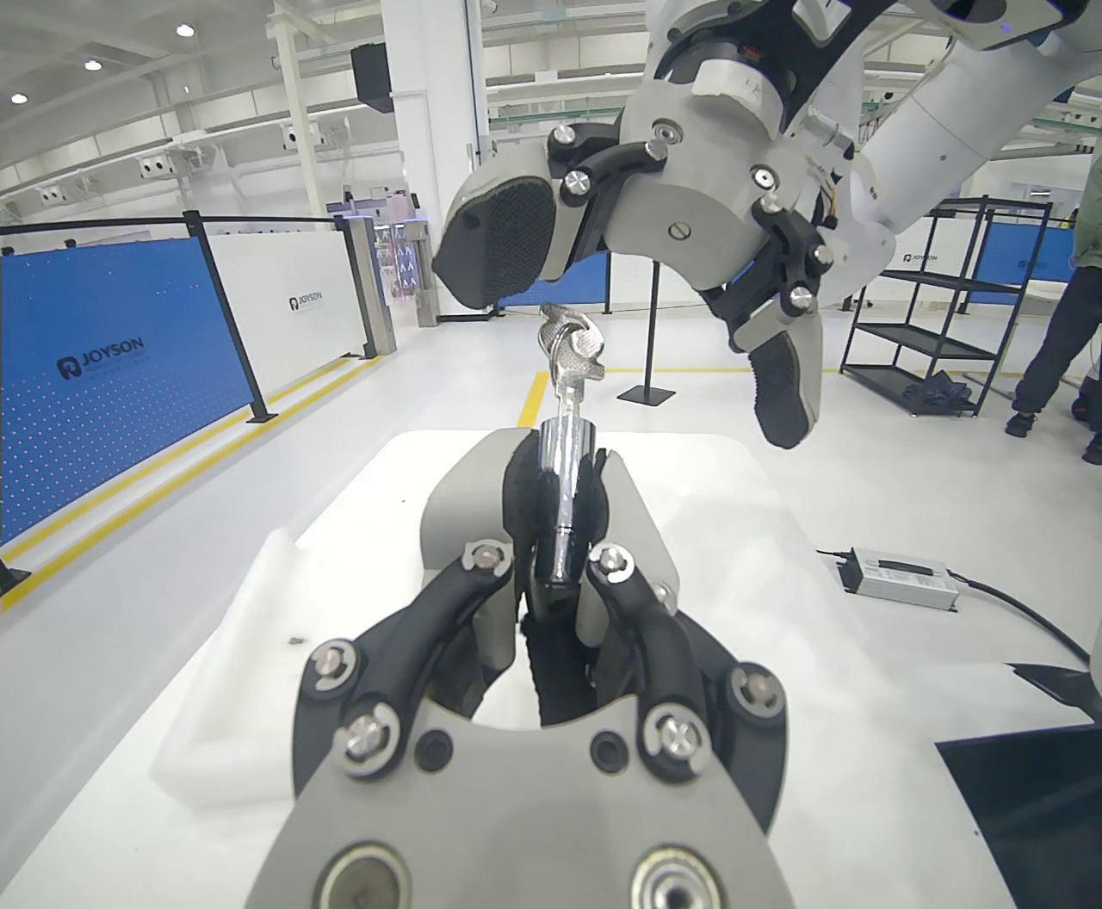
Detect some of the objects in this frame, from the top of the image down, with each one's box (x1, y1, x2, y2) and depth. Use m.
- black wall speaker: [350, 43, 394, 114], 3.783 m
- black metal shelf rack: [839, 196, 1052, 416], 2.455 m
- black stanchion post: [183, 210, 277, 424], 2.056 m
- white barrier panel: [209, 231, 366, 396], 2.869 m
- white barrier panel: [610, 253, 703, 312], 4.819 m
- black stanchion post: [618, 261, 675, 406], 2.533 m
- silver power adapter: [839, 548, 959, 610], 1.092 m

